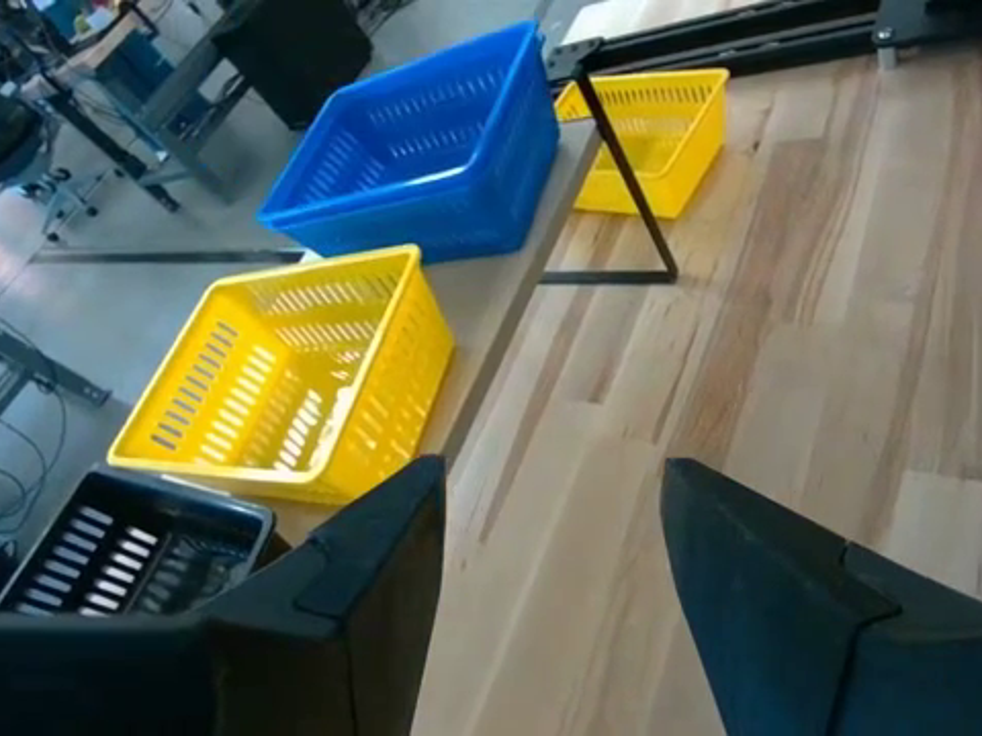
* **gripper-frame up/down to the black basket seen at column 154, row 542:** Down 14.8 cm.
* **forward reach from the fingertips to the black basket seen at column 154, row 542:** 20.0 cm.
* **the blue basket seen at column 440, row 131 left-right relation to gripper:** Left.
* **the yellow basket seen at column 281, row 416 distance along gripper axis:** 25.9 cm.
* **the black basket seen at column 154, row 542 left/right from fingers:** Left 19.8 cm.
